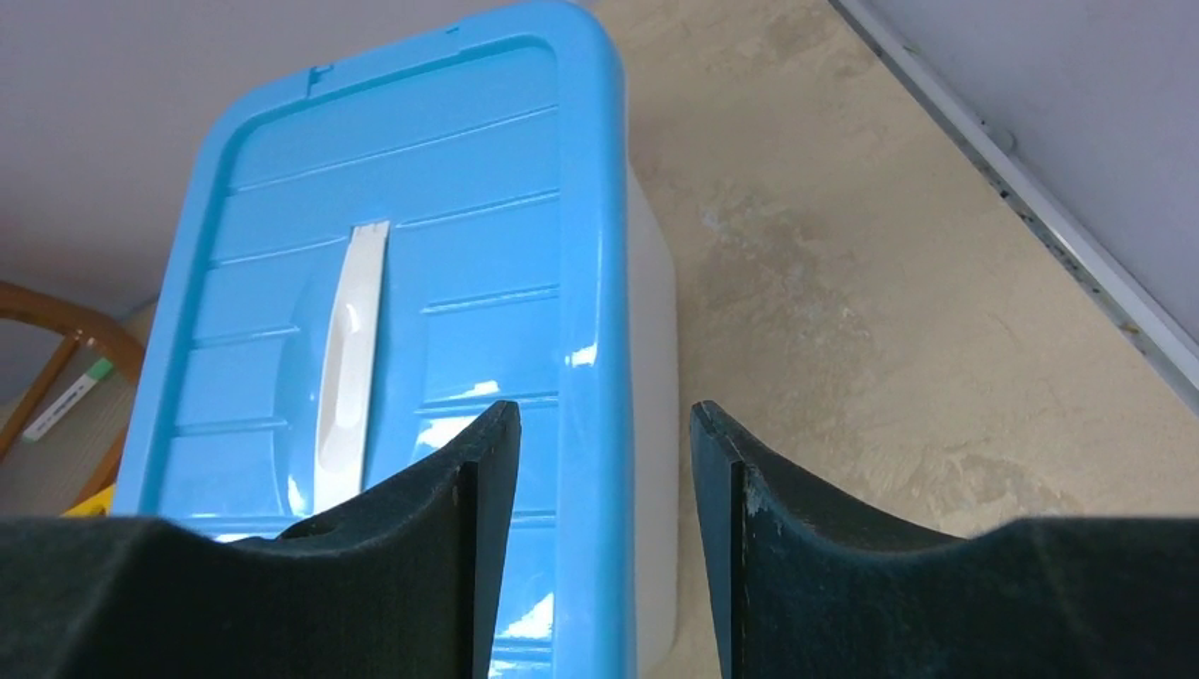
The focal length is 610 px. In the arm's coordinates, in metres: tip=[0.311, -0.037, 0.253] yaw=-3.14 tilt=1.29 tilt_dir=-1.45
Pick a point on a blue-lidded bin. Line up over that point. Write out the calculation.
Blue-lidded bin: at (439, 142)
Going straight down, the gripper lands at: (765, 512)
Error right in the picture ≈ -0.104 m
Error up in the picture ≈ 0.151 m
Picture right, in the arm's axes = (cos(yaw), sin(yaw)) = (cos(-3.14), sin(-3.14)) = (-1.000, -0.002)
Picture up, in the arm's axes = (-sin(yaw), cos(yaw)) = (0.002, -1.000)
Move = error right × picture right + error up × picture up = -0.104 × (-1.000, -0.002) + 0.151 × (0.002, -1.000) = (0.104, -0.151) m
Target = tip + move = (0.311, -0.037) + (0.104, -0.151) = (0.415, -0.188) m
Length of the move = √(0.104² + (-0.151)²) = 0.183 m
Lined up already (within 0.02 m)? 0.183 ≥ 0.02, so no
